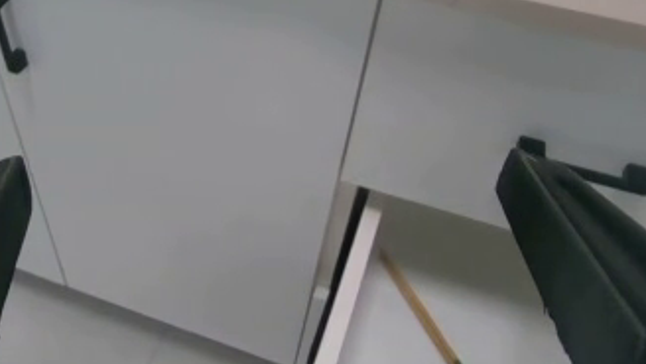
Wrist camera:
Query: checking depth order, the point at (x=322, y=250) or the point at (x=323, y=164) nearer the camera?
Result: Pretty sure it's the point at (x=323, y=164).
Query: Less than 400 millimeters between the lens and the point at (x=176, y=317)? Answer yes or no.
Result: No.
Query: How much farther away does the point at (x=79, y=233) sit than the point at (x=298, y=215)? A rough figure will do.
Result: It's 139 millimeters farther away.
